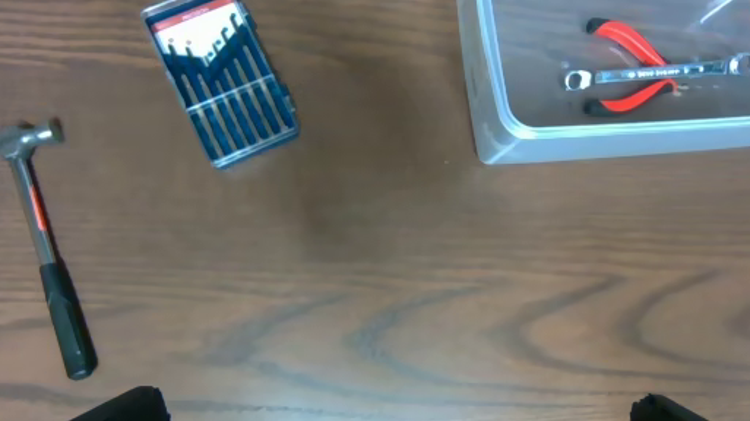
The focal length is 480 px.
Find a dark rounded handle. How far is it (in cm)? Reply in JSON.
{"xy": [78, 350], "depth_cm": 31.9}
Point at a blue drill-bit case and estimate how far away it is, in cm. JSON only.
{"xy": [233, 94], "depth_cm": 35.0}
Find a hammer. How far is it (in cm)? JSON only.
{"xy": [15, 141], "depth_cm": 33.4}
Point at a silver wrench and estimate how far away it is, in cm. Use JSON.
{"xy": [740, 65], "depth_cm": 41.0}
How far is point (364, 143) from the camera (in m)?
0.37
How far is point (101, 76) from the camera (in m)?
0.35
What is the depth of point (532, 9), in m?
0.40
